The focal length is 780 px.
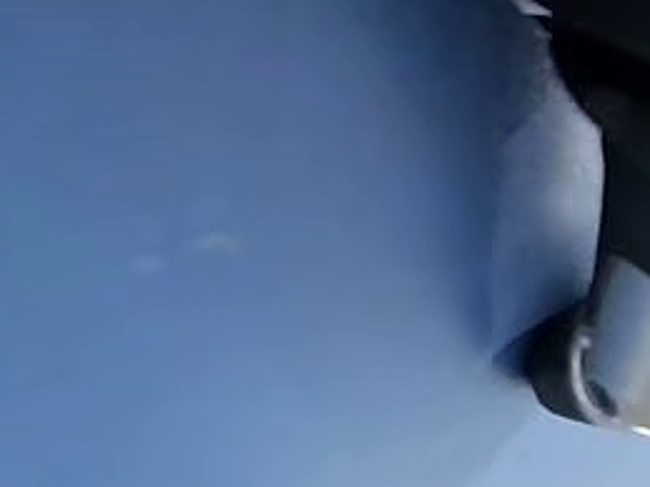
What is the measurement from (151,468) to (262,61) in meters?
0.043

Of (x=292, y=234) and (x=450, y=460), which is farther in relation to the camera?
(x=450, y=460)

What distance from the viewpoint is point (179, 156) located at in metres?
0.075

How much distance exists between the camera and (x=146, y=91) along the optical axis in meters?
0.071

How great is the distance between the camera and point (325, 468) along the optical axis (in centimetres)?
9.5

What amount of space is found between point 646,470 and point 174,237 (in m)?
0.104

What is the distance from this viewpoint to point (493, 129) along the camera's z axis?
94 mm

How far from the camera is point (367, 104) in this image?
0.275 ft

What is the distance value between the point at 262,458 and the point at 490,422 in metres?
0.037

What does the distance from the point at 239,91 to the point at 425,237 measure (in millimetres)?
30

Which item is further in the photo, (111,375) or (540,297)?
(540,297)

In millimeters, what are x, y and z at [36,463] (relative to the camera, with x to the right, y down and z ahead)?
(-28, 21, 75)

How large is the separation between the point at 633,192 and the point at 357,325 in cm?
3.4

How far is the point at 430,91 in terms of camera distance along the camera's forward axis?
87 millimetres

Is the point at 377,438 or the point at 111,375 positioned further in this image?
the point at 377,438

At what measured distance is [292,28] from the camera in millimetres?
77

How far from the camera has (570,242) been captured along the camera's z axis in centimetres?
10.7

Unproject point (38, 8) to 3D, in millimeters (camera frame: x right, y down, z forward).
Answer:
(-23, -19, 65)

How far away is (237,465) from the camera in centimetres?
8.7

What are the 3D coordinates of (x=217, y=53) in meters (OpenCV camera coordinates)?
(-0.010, -0.018, 0.074)

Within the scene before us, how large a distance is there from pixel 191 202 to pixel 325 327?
0.023m
